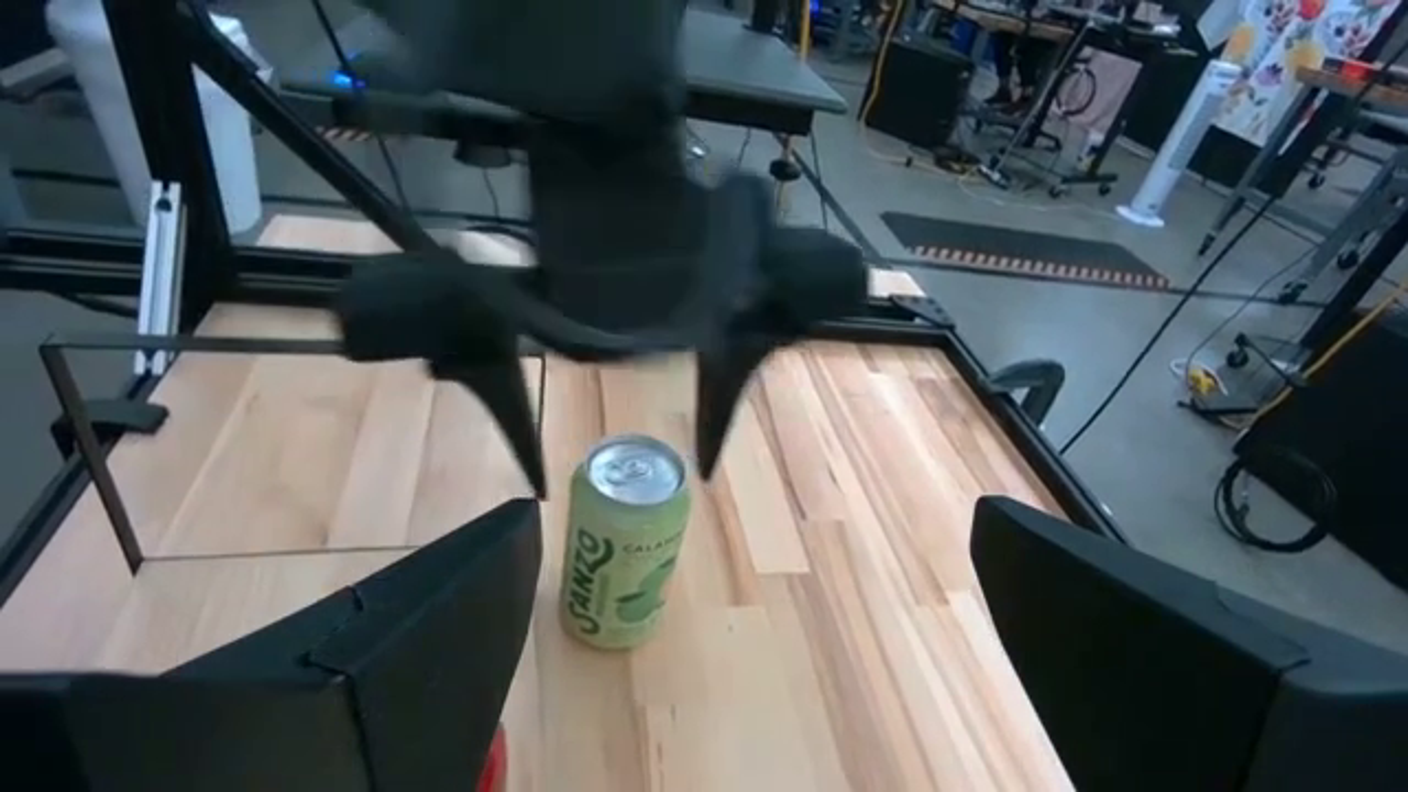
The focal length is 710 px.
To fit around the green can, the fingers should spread 5.9 cm.
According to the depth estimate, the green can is 35.8 cm from the camera.
